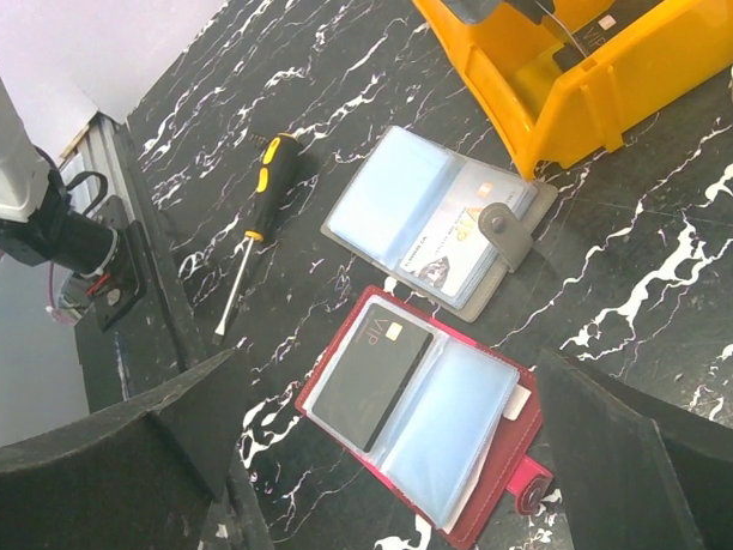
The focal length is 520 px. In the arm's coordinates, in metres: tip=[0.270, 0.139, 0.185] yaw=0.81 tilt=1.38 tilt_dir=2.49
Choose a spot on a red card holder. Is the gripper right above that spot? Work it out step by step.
Red card holder: pixel (512, 473)
Spot straight below the gripper: (538, 451)
Offset right in the picture ≈ -0.014 m
Offset up in the picture ≈ -0.011 m
Picture right, in the arm's axes = (cos(yaw), sin(yaw)) = (cos(0.81), sin(0.81)) = (0.689, 0.724)
Picture up, in the arm's axes = (-sin(yaw), cos(yaw)) = (-0.724, 0.689)
Move = offset right × picture right + offset up × picture up = -0.014 × (0.689, 0.724) + (-0.011) × (-0.724, 0.689) = (-0.002, -0.018) m
Goal = tip + move = (0.270, 0.139) + (-0.002, -0.018) = (0.268, 0.121) m
Distance to move = √((-0.002)² + (-0.018)²) = 0.018 m
Lined up (within 0.02 m)? 0.018 < 0.02, so yes
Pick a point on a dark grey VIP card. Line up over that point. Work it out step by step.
Dark grey VIP card: pixel (381, 356)
Spot straight below the gripper: (538, 451)
Offset right in the picture ≈ -0.092 m
Offset up in the picture ≈ 0.067 m
Picture right, in the arm's axes = (cos(yaw), sin(yaw)) = (cos(0.81), sin(0.81)) = (0.689, 0.724)
Picture up, in the arm's axes = (-sin(yaw), cos(yaw)) = (-0.724, 0.689)
Move = offset right × picture right + offset up × picture up = -0.092 × (0.689, 0.724) + 0.067 × (-0.724, 0.689) = (-0.112, -0.020) m
Goal = tip + move = (0.270, 0.139) + (-0.112, -0.020) = (0.158, 0.119) m
Distance to move = √((-0.112)² + (-0.020)²) = 0.114 m
Lined up to begin with (within 0.02 m)? 0.114 ≥ 0.02, so no
